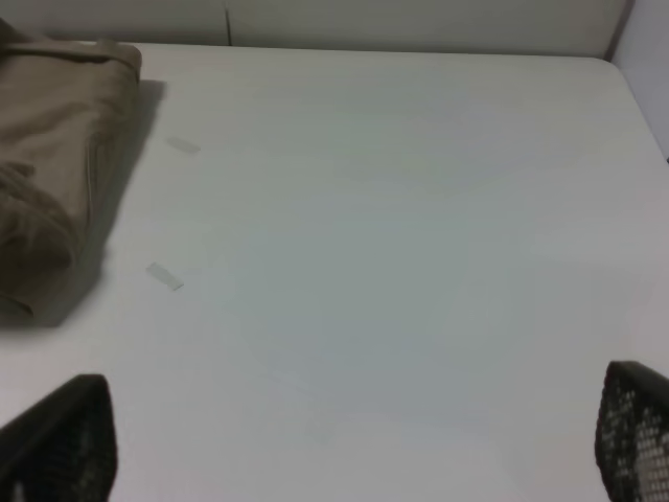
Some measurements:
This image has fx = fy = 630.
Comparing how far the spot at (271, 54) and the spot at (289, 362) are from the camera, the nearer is the spot at (289, 362).
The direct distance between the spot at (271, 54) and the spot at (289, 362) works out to 36.4 cm.
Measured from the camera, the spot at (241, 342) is 42.4 cm away.
